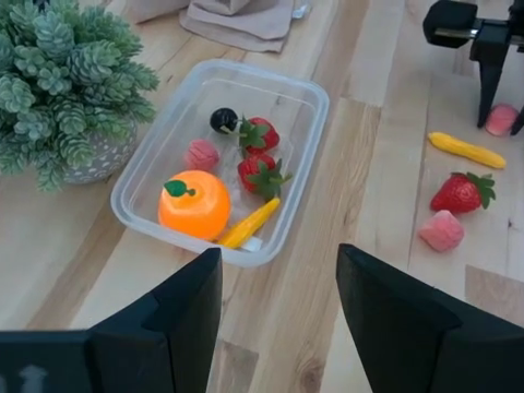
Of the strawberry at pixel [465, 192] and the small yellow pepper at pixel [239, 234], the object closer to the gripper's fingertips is the small yellow pepper.
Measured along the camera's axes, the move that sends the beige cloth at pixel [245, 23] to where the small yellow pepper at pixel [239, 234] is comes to 0 cm left, 23 cm down and 13 cm back.
